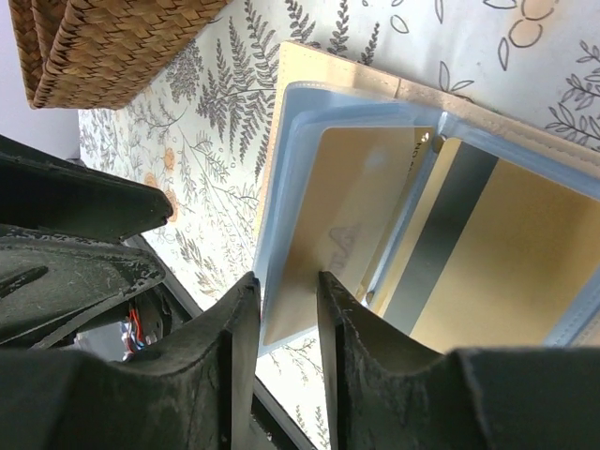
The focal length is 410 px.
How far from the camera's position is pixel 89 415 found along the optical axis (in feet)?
0.107

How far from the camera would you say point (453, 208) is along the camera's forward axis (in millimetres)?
135

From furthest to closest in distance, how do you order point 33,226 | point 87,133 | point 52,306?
point 87,133 → point 33,226 → point 52,306

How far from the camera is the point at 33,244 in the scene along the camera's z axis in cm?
11.8

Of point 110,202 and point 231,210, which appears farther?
point 231,210

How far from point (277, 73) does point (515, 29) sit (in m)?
0.117

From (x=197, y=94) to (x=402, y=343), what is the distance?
0.242m

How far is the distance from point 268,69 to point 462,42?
0.108 metres

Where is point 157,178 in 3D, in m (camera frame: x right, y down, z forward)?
(-0.126, -0.041, 0.353)

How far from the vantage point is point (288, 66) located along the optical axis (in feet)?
0.656

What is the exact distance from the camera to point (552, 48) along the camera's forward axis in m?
0.116

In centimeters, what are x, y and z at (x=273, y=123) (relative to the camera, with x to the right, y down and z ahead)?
(-1.4, -5.4, 21.7)

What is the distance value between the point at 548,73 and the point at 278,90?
126mm

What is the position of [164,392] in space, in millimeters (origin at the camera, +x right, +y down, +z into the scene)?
(-15, 19, 45)

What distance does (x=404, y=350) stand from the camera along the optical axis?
77mm

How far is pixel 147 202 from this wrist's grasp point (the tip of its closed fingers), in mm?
66

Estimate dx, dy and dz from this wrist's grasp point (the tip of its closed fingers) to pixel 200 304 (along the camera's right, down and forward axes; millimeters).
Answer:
(-76, 44, 174)

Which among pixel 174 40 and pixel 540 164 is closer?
pixel 540 164

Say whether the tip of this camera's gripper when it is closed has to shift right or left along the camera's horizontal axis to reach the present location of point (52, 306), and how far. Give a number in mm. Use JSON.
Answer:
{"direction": "left", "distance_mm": 79}

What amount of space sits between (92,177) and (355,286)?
11.2 centimetres

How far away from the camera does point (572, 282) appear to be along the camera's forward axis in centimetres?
11.4

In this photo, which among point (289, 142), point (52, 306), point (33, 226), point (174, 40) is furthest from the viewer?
point (174, 40)

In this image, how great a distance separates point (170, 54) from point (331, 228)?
0.215 metres

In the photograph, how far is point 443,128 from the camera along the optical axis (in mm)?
139

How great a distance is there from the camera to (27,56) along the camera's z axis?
35.1 cm

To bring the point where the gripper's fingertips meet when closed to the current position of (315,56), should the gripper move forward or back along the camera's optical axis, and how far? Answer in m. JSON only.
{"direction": "forward", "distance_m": 0.035}

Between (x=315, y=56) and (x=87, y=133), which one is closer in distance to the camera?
(x=315, y=56)
